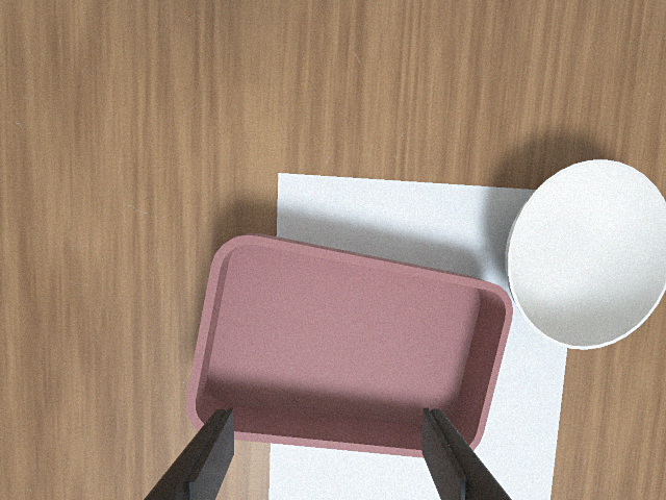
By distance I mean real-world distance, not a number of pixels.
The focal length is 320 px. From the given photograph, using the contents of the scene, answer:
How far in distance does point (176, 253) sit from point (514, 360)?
0.36m

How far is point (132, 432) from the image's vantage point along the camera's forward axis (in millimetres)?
298

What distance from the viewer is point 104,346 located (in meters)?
0.29

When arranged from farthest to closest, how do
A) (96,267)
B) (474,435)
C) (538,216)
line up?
(538,216), (474,435), (96,267)

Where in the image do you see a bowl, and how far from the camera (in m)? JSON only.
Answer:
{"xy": [588, 254], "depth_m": 0.345}

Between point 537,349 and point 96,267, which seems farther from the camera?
point 537,349

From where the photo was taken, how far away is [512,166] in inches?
12.89

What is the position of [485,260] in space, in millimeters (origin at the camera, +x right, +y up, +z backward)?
(156, -11, -332)

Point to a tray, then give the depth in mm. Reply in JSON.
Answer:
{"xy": [343, 347], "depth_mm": 316}

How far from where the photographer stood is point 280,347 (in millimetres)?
307

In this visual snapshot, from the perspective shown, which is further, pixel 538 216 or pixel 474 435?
pixel 538 216

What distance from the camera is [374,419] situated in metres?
0.33

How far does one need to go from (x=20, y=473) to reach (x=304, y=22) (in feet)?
1.55

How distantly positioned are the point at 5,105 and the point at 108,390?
0.822 feet

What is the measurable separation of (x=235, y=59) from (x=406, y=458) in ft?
1.38

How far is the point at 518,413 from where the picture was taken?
0.36 metres

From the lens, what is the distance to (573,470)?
37.4 centimetres

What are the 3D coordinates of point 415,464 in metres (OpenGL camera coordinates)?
(0.088, -0.226, -0.343)

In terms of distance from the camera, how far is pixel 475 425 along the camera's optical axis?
306 millimetres
